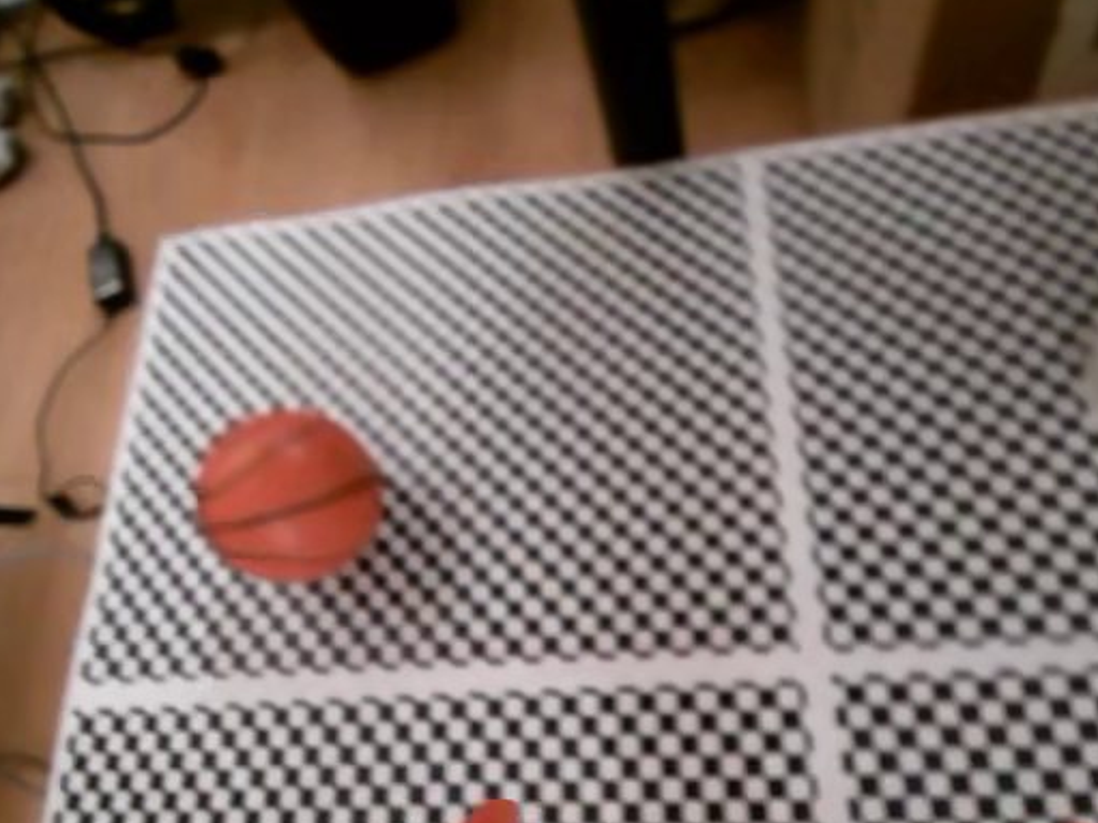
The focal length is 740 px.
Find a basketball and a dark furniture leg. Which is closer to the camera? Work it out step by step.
Basketball: at (291, 495), depth: about 23.2 cm
Dark furniture leg: at (622, 50), depth: about 27.9 cm
Comparison: 23.2 < 27.9
Closer to the camera: basketball
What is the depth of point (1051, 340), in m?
0.27
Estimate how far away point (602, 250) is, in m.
0.30
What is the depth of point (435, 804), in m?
0.25
